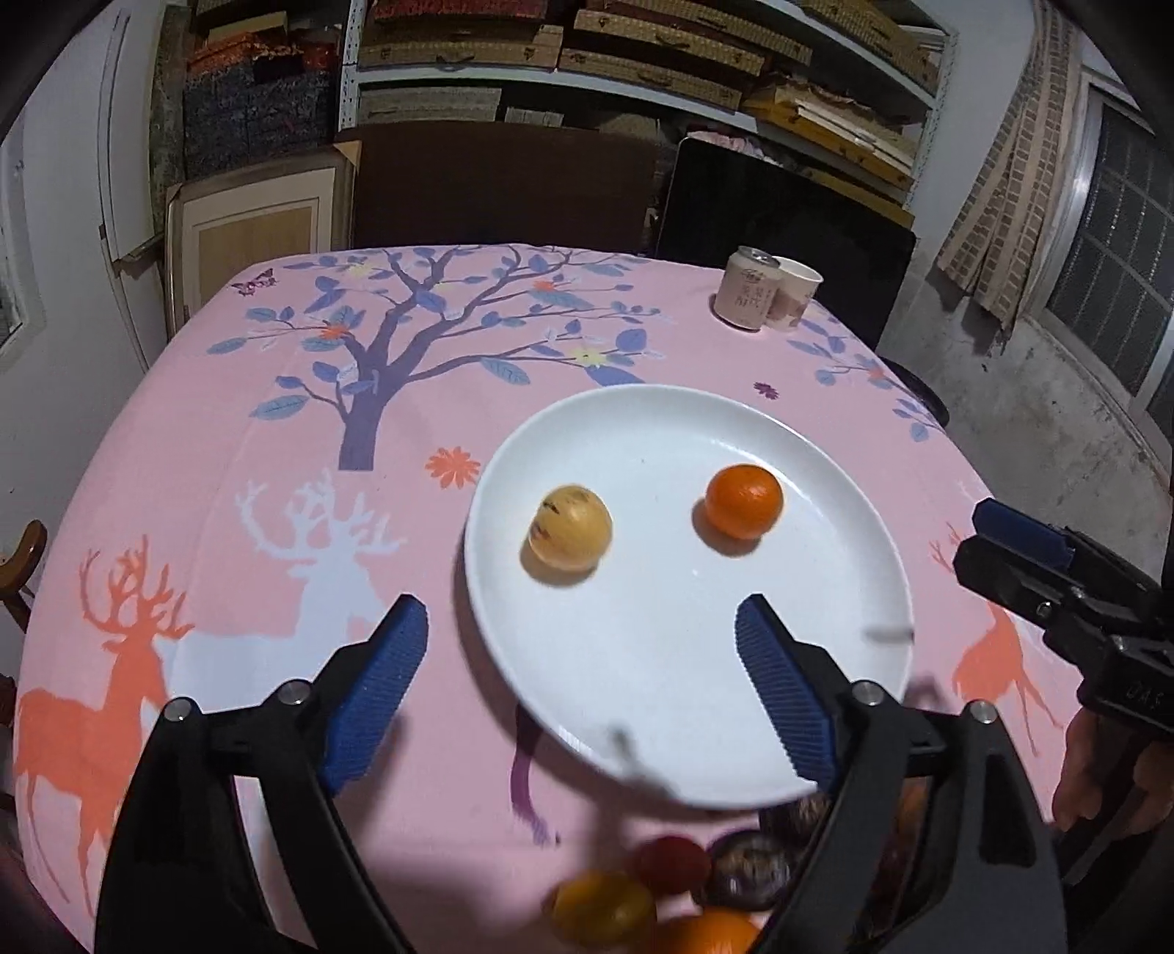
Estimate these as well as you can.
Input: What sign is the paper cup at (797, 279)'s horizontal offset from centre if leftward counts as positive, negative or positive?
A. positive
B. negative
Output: B.
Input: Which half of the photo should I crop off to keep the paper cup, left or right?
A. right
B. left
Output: B.
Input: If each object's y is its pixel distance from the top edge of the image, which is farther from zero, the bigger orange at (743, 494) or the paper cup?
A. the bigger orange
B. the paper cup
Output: A.
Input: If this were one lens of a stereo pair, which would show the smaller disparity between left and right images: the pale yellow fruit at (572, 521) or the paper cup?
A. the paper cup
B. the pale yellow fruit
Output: A.
